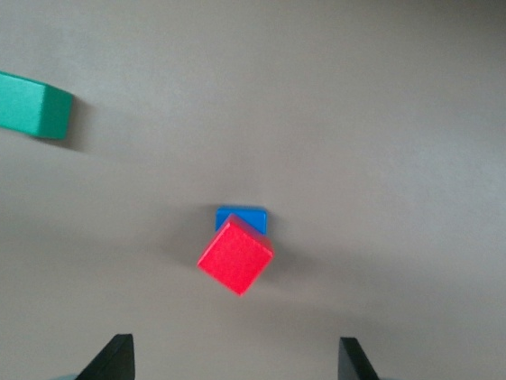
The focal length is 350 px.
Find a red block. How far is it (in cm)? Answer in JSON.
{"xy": [237, 254], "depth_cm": 28.9}
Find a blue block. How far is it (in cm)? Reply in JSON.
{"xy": [253, 216], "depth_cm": 34.4}
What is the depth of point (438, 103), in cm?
38.0
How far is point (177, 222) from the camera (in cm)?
38.8
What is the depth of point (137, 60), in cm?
36.1
